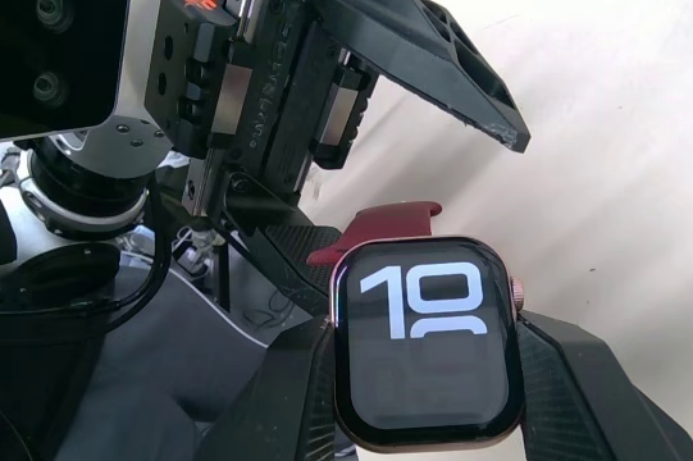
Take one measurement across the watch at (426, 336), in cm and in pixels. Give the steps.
True size ≈ 4.1 cm
Edge pixels: (421, 237), (432, 451)
Size in pixels = √((432 - 421)² + (451 - 237)²) = 214 px
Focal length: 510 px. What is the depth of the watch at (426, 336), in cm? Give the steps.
Depth = focal length × true size / size in pixels = 510 × 4.1 / 214 = 9.8 cm
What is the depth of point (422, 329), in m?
0.094
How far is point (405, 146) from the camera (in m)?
0.305
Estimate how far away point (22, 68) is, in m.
0.106
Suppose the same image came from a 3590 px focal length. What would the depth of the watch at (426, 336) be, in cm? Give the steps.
Depth = focal length × true size / size in pixels = 3590 × 4.1 / 214 = 68.8 cm
